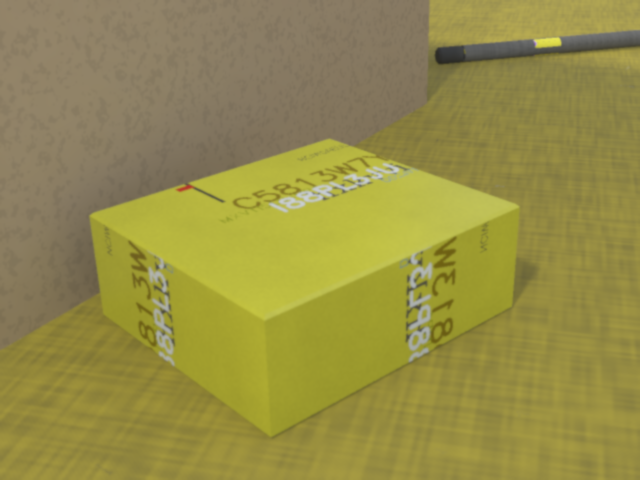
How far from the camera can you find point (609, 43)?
0.485m

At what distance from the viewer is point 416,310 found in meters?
0.216

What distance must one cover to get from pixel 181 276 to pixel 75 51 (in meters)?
0.069

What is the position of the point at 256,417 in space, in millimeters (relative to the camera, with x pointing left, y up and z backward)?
(14, -38, -197)

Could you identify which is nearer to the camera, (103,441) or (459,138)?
(103,441)

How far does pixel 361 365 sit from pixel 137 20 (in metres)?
0.112

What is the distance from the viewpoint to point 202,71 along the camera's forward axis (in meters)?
0.274

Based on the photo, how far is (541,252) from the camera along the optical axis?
0.273 meters

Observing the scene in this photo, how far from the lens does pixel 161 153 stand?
0.266 metres

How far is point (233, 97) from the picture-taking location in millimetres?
290

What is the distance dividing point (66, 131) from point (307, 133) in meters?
0.115

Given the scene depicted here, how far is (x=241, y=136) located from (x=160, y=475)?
0.138 m

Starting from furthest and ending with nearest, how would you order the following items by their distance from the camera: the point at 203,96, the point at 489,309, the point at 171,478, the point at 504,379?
the point at 203,96 → the point at 489,309 → the point at 504,379 → the point at 171,478

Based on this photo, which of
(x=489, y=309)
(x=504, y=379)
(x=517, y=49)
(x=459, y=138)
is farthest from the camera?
(x=517, y=49)

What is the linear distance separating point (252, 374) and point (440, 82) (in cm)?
27.8

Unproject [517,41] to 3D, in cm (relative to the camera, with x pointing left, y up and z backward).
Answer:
(-10.2, 10.3, -47.5)

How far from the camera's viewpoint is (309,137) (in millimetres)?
333

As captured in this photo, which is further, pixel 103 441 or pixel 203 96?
pixel 203 96

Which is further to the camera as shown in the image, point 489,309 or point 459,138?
point 459,138

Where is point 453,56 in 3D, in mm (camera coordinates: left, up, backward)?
(-68, 93, -466)

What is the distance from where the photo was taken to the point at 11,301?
0.230 m

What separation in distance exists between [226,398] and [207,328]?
1.7 cm

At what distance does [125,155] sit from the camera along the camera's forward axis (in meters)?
0.254
